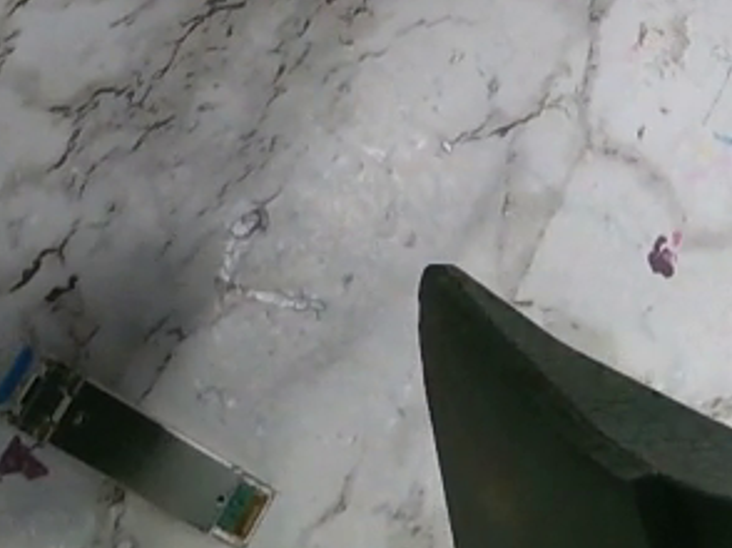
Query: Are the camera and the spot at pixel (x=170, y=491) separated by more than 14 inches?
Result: No.
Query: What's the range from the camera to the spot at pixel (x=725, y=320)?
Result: Approximately 9.9 inches.
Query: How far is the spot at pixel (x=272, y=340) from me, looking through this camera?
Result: Approximately 7.8 inches.
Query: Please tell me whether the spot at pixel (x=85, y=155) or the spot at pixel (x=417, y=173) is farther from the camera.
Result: The spot at pixel (x=417, y=173).
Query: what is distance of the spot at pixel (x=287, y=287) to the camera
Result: Approximately 7.8 inches.
